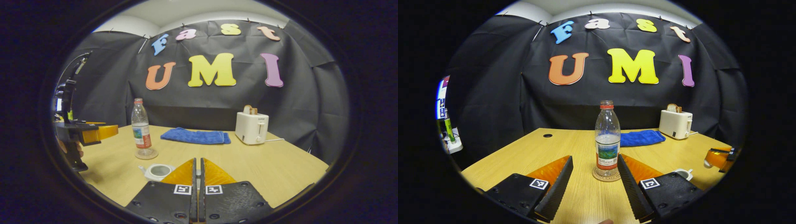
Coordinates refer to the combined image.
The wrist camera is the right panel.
Depth comparison of point 608,150 and point 633,78: the farther is point 633,78.
Taking depth into account, point 608,150 and point 669,170 are 21 cm apart.
The round coaster at 606,176 is at a depth of 20 cm.
distance from point 664,51 to the round coaster at 606,176 is roughly 93 cm
